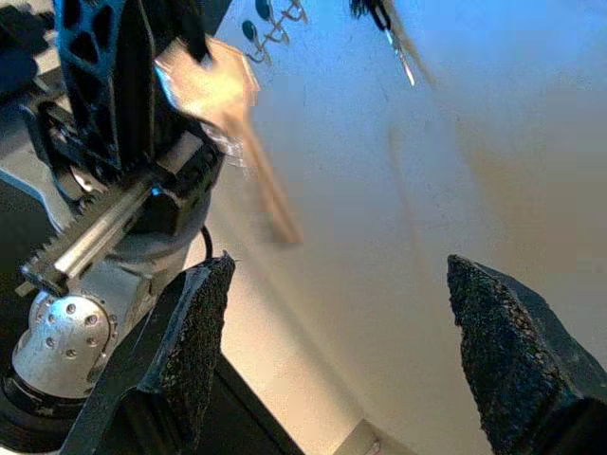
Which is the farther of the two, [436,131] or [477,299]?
[436,131]

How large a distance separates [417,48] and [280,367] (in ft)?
2.532

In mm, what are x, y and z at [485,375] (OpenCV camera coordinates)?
(42, 35, 88)

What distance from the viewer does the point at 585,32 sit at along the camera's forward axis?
0.659 feet

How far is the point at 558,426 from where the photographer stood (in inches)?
2.63

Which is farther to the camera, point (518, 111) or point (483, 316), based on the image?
point (518, 111)

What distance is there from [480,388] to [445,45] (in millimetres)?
240

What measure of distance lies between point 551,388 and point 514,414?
0.012 meters

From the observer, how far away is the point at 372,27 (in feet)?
0.973

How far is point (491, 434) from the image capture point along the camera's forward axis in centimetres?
8.4

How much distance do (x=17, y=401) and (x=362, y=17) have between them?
341 mm

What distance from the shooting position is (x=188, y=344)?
0.077m

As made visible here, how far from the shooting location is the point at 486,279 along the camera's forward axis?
93 mm

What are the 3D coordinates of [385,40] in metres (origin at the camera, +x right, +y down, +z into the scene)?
(0.063, -0.140, 0.294)

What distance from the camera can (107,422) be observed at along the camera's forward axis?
62mm

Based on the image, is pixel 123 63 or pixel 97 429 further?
pixel 123 63

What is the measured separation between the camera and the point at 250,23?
0.400 meters

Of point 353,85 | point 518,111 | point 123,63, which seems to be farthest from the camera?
point 353,85

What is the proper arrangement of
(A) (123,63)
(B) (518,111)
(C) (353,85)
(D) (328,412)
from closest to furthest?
(A) (123,63) → (B) (518,111) → (C) (353,85) → (D) (328,412)

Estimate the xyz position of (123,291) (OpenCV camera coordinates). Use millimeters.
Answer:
(-87, 33, 184)

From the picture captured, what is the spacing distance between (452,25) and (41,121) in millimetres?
242

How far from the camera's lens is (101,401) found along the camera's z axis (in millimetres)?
67
